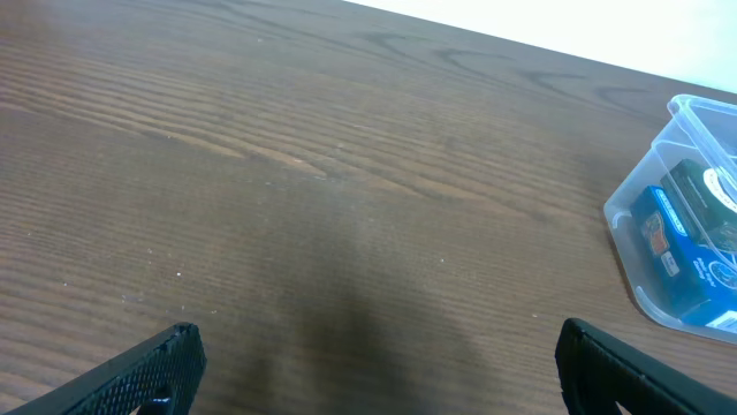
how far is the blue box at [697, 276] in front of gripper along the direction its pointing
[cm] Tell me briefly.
10.4 centimeters ahead.
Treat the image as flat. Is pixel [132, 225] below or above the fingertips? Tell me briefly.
Pixel [132, 225] appears above the fingertips in the image.
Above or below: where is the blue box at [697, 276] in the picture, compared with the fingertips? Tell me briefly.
In the picture, the blue box at [697, 276] is above the fingertips.
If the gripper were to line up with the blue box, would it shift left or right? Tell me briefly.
Going by the photo, right.
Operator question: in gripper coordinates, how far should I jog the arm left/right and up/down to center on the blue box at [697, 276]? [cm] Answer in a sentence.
Shift 18.8 centimeters to the right and 5.6 centimeters down.
